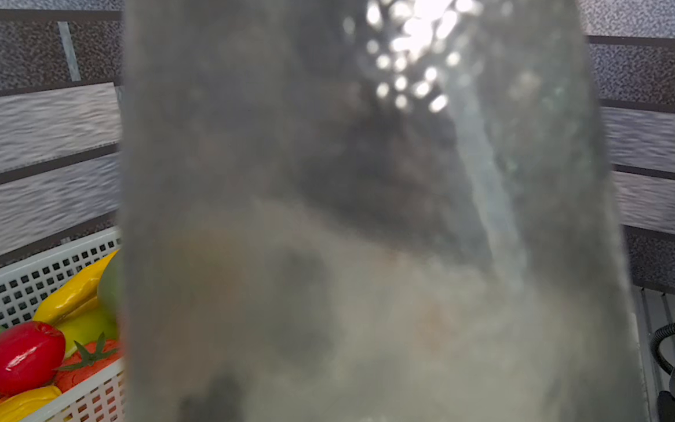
(1) the depth at the surface at 53,260?
Options: 579 mm | 400 mm | 839 mm
Solution: 579 mm
(2) how far the surface at 639,253 from the surface at 2,159
Options: 896 mm | 426 mm
Solution: 896 mm
(3) Between the surface at 96,250 and the surface at 8,159, how far is it?
Options: 242 mm | 400 mm | 146 mm
Solution: 146 mm
(4) Say whether the surface at 8,159 is located less than 700 mm from the camera that shot this.
Options: Yes | No
Solution: Yes
(5) Guess how far the surface at 86,62 is from the lens.
Options: 593 mm | 140 mm | 288 mm
Solution: 593 mm
(6) Taking depth into account, what's the distance between the surface at 53,260 and the surface at 86,62?
Options: 254 mm | 164 mm
Solution: 254 mm
